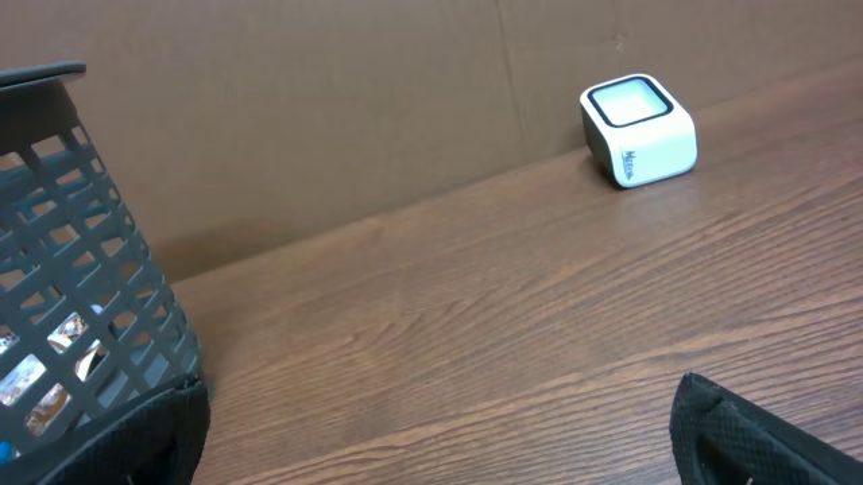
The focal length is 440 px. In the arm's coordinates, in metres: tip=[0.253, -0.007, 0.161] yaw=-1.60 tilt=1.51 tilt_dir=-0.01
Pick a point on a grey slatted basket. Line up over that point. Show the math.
Grey slatted basket: pixel (74, 270)
Going straight down, the gripper lands: below the picture
Offset right in the picture ≈ -0.239 m
Offset up in the picture ≈ 0.163 m
Picture right, in the arm's axes = (cos(yaw), sin(yaw)) = (cos(-1.60), sin(-1.60)) = (-0.029, -1.000)
Picture up, in the arm's axes = (-sin(yaw), cos(yaw)) = (1.000, -0.029)
Move = offset right * picture right + offset up * picture up = -0.239 * (-0.029, -1.000) + 0.163 * (1.000, -0.029) = (0.170, 0.234) m
New position = tip + move = (0.253, -0.007) + (0.170, 0.234) = (0.423, 0.227) m
Distance to move = sqrt(0.170^2 + 0.234^2) = 0.289 m
Lined up before moving (within 0.02 m)? 0.289 >= 0.02, so no
